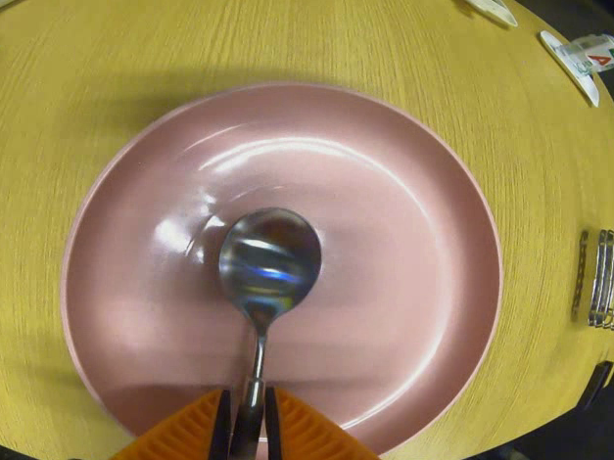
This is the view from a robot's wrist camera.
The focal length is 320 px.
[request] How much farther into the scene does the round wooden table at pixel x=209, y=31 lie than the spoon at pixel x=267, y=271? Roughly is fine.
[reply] 0.03 m.
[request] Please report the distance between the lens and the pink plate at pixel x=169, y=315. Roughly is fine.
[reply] Roughly 0.13 m from the viewpoint.
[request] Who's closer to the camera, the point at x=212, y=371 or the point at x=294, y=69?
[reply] That would be the point at x=212, y=371.
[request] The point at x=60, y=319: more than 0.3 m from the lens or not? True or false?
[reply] false
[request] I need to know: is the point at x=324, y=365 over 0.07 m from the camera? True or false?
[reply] true
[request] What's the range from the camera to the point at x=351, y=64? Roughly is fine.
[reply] Somewhere near 0.18 m.
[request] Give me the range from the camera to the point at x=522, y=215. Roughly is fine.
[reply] 0.20 m or so.
